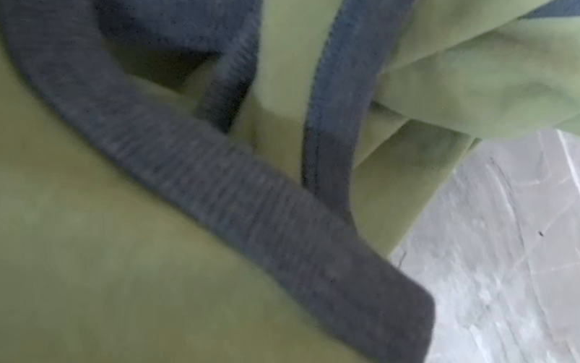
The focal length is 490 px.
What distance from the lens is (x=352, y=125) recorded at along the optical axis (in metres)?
0.104

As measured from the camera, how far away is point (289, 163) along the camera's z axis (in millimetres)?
102

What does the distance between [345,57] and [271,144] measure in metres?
0.023

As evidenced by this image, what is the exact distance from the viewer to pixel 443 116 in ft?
0.421

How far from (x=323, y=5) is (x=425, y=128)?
0.060 metres

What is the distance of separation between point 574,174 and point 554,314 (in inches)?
2.14

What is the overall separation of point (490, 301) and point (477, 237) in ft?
0.079

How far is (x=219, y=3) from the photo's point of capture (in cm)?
10.4

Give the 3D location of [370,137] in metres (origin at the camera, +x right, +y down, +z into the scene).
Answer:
(0.022, -0.011, 0.129)

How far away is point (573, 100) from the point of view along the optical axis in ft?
0.416

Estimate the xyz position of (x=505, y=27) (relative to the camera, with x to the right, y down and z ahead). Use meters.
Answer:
(0.059, -0.039, 0.121)

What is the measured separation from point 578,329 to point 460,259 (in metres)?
0.061

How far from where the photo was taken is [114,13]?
0.338 ft

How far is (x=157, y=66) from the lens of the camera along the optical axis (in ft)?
0.376

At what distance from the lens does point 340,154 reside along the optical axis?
0.340ft

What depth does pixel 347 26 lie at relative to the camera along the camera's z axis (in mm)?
97

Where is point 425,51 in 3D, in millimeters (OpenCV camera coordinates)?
(34, -30, 113)
